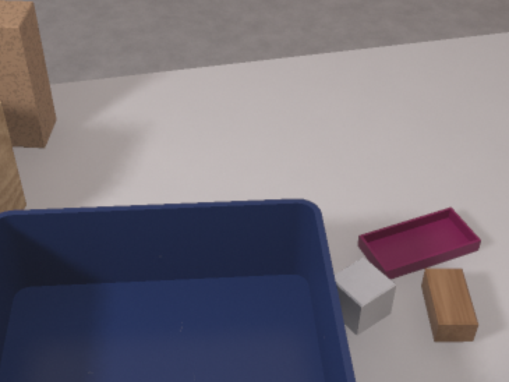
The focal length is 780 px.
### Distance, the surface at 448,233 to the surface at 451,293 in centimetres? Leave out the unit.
7.2

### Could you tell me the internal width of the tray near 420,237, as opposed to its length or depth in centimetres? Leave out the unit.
3.2

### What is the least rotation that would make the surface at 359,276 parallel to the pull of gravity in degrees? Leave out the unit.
90

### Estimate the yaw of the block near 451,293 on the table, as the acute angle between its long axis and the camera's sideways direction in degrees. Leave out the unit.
89

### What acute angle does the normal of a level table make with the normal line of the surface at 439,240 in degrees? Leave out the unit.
0

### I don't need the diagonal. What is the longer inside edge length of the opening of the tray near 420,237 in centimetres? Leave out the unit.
6.9

